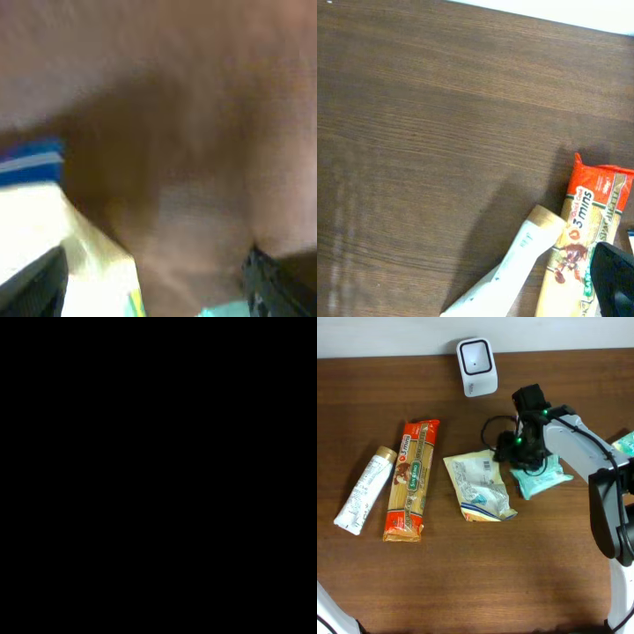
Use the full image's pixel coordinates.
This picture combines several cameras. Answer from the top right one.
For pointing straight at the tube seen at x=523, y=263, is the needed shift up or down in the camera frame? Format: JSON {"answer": "down"}
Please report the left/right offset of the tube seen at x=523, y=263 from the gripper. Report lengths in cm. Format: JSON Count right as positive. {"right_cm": 9.7}
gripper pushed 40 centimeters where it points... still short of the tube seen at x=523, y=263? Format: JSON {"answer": false}
